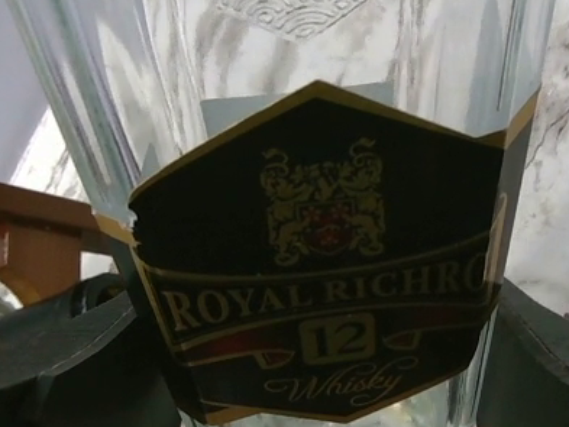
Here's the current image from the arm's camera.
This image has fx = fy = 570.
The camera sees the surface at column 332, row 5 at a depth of 7.3 cm.
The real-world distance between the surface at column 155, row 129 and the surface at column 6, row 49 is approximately 61.6 cm.
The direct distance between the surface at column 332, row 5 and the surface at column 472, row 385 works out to 7.7 cm.
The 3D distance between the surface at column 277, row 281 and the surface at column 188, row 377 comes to 2.6 cm.
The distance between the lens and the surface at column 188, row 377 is 10.0 cm.
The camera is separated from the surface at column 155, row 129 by 7.8 cm.
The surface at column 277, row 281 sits 8.7 cm from the camera.
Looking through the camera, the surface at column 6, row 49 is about 61.3 cm away.
